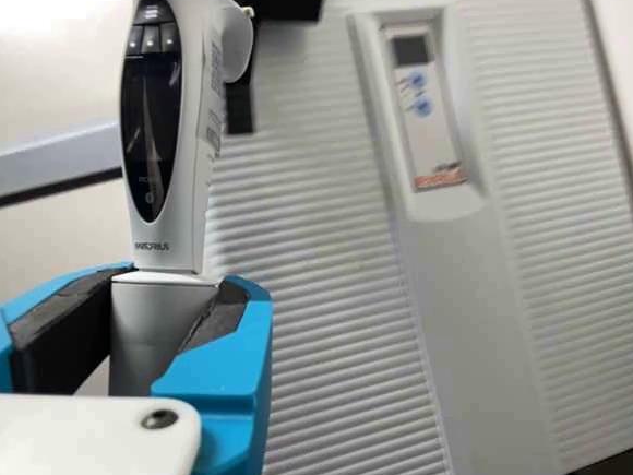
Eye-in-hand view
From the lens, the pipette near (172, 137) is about 0.120 meters away.
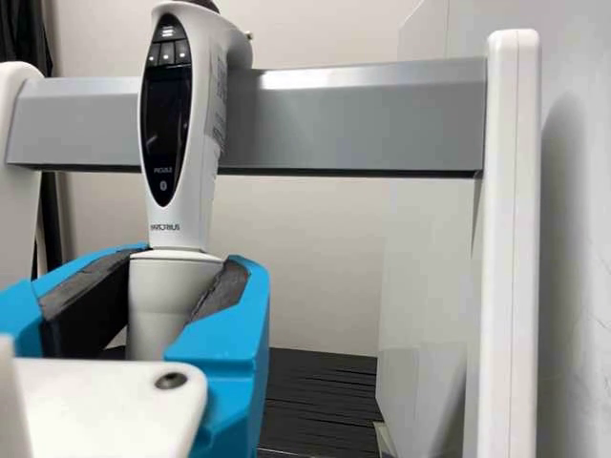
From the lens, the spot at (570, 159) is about 0.187 meters away.
